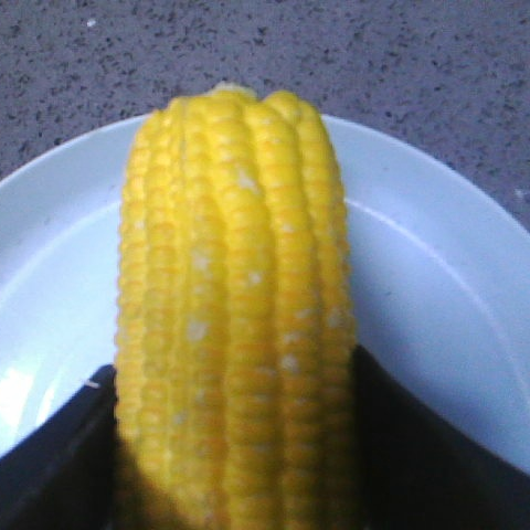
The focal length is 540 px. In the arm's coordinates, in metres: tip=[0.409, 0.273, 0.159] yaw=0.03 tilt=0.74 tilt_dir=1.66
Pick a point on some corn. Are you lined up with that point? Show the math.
Corn: at (234, 337)
Spot straight below the gripper: (241, 401)
Gap right in the image ≈ 0.000 m
Gap up in the image ≈ 0.008 m
Image right, in the arm's axes = (cos(yaw), sin(yaw)) = (cos(0.03), sin(0.03)) = (1.000, 0.030)
Image up, in the arm's axes = (-sin(yaw), cos(yaw)) = (-0.030, 1.000)
Move = gap right × image right + gap up × image up = 0.000 × (1.000, 0.030) + 0.008 × (-0.030, 1.000) = (0.000, 0.008) m
Target = tip + move = (0.409, 0.273) + (0.000, 0.008) = (0.409, 0.281) m
Length of the move = √(0.000² + 0.008²) = 0.008 m
Lined up (within 0.02 m)? 0.008 < 0.02, so yes
